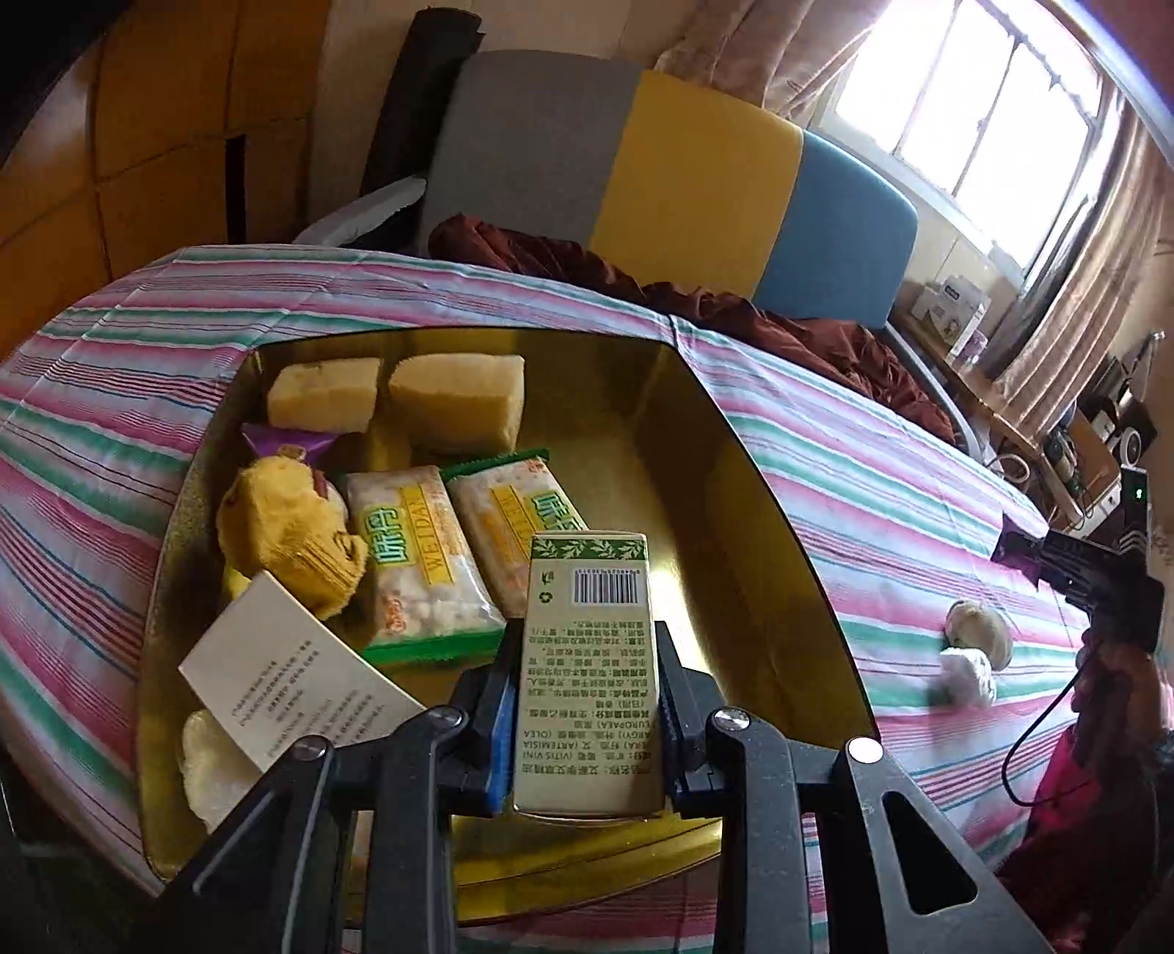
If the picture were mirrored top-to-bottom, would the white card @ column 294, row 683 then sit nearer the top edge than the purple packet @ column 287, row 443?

yes

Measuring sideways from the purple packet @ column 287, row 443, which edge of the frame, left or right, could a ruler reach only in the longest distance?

right

